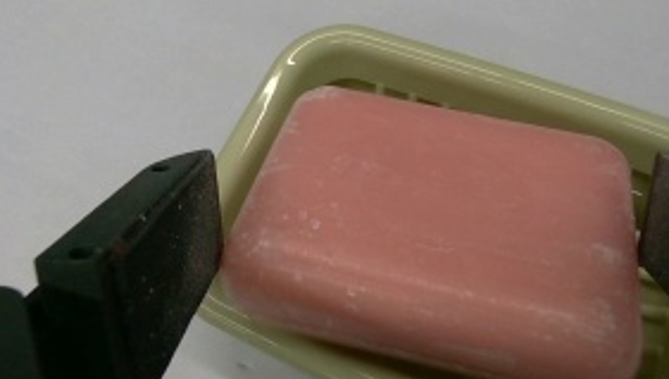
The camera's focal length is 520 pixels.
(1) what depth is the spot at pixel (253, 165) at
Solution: 13.3 centimetres
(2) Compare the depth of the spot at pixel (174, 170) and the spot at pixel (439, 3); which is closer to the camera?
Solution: The spot at pixel (174, 170)
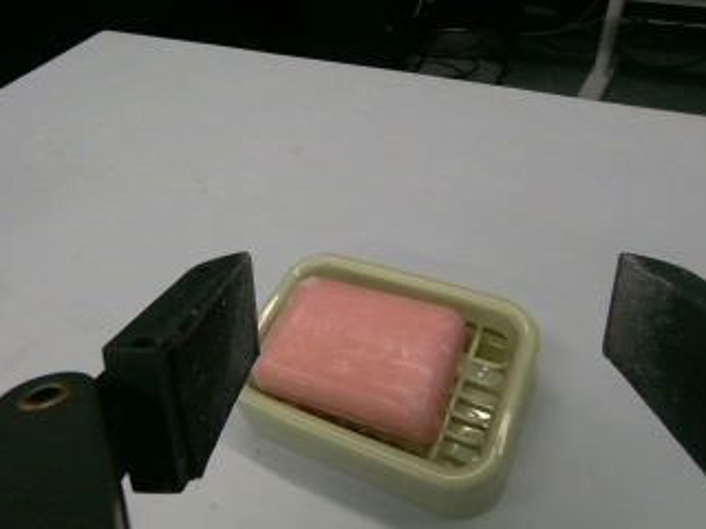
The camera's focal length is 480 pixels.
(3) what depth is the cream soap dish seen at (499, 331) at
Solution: 20.6 centimetres
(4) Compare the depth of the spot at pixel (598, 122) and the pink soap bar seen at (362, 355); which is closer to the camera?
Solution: The pink soap bar seen at (362, 355)
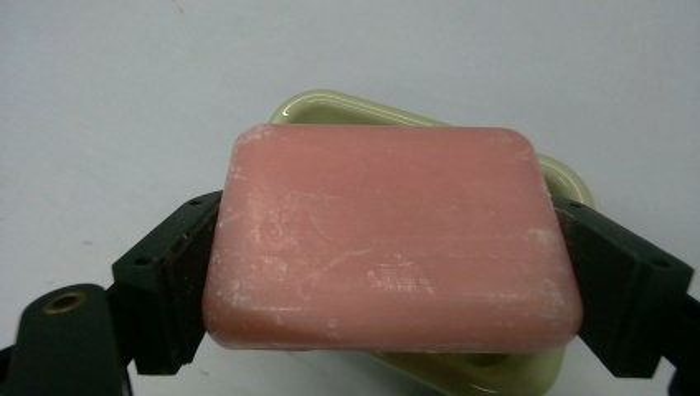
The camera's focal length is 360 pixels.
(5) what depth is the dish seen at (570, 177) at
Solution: 12.1 centimetres
